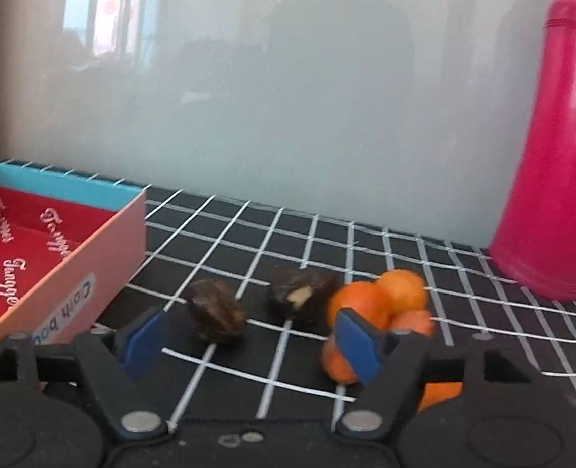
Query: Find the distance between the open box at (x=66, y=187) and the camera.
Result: 25.6 cm.
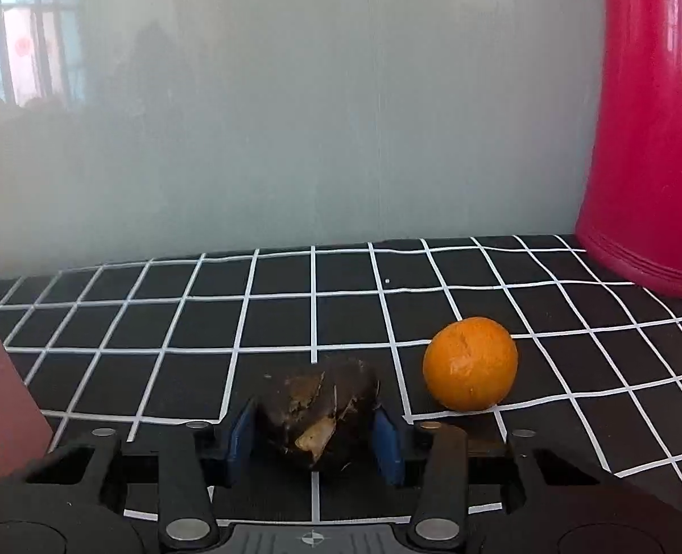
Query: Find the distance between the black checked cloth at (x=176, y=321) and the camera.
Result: 22.5 cm.
